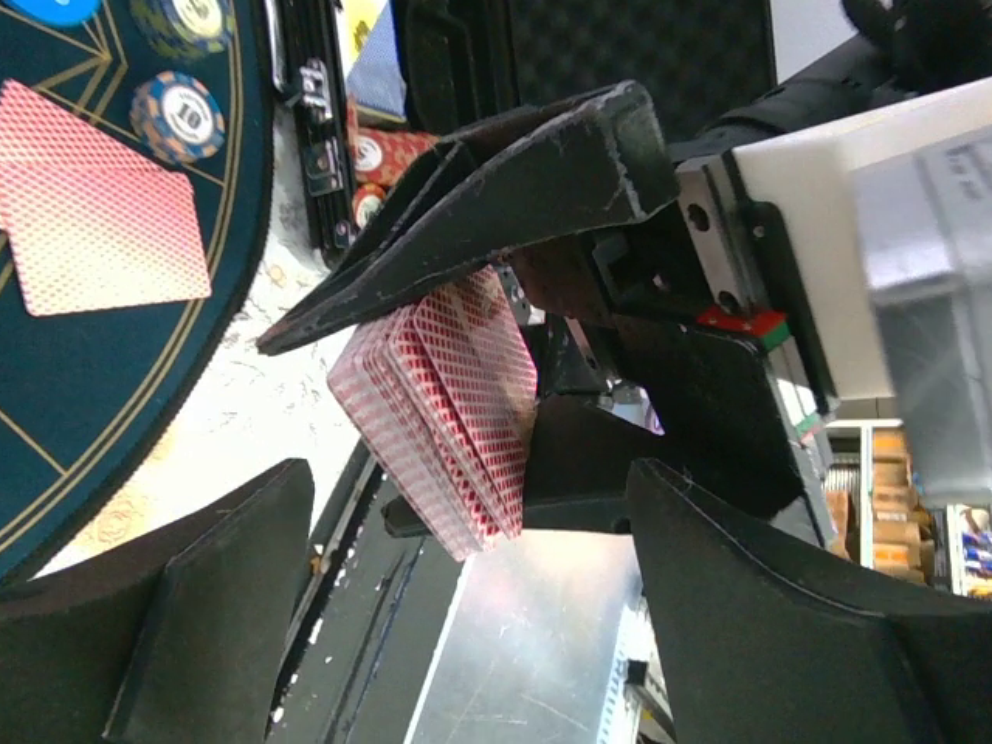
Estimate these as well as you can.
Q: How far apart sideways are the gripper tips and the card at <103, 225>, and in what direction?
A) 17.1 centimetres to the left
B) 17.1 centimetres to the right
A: A)
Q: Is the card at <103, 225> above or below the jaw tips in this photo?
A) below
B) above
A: B)
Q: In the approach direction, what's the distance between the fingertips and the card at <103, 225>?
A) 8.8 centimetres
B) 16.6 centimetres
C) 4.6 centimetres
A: B)
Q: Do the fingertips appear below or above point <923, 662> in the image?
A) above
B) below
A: A)
